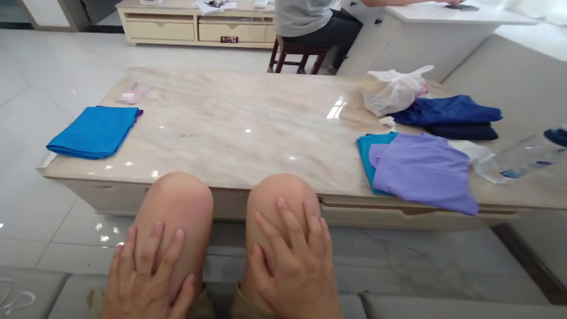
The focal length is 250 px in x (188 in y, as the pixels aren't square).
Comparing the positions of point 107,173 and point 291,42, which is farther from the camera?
point 291,42

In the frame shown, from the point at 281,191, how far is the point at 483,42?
1341 mm

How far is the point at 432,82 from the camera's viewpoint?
1308 millimetres

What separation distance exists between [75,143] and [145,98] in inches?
12.86

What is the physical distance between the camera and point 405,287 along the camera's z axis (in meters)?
1.051

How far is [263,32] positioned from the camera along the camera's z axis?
1895mm

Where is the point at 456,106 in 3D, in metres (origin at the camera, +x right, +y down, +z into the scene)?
(0.535, -0.236, 0.946)

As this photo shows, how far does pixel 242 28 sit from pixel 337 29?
921 millimetres

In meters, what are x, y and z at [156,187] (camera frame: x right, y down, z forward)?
(-0.221, 0.068, 0.414)

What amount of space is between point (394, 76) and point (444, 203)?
0.511 meters

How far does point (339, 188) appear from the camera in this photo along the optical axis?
691 mm

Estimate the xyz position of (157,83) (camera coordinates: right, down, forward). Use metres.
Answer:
(-0.485, -0.387, 0.842)

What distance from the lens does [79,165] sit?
21.60 inches

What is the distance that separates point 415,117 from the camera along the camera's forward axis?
3.016ft

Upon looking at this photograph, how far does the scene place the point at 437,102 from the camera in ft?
3.130

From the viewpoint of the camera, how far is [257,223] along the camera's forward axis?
1.329ft

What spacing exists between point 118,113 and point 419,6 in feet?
4.515

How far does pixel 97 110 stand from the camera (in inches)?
25.97

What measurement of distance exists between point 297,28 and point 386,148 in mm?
942
